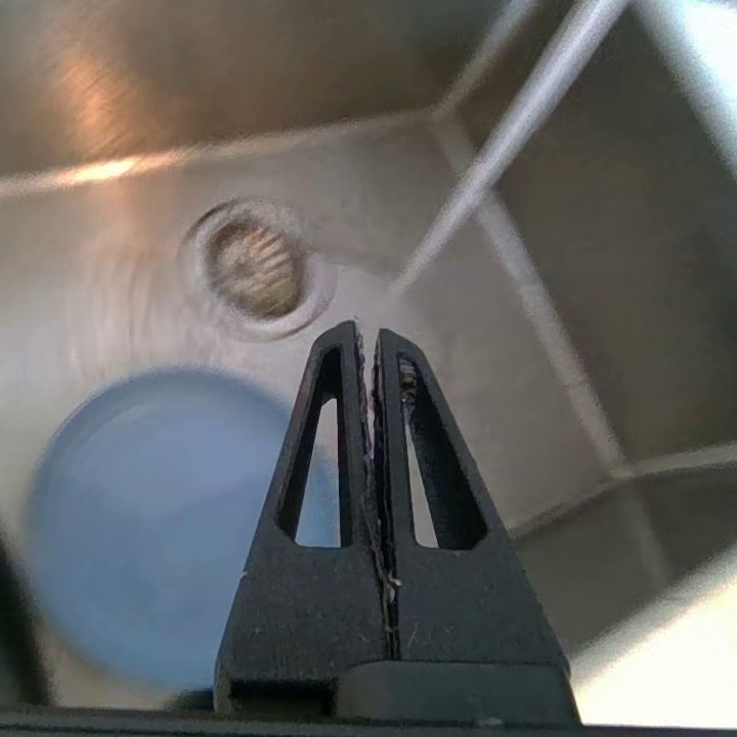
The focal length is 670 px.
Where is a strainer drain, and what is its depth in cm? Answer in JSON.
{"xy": [263, 279], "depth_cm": 51.0}
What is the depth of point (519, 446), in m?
0.53
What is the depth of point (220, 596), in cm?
42.5
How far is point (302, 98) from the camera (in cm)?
49.2
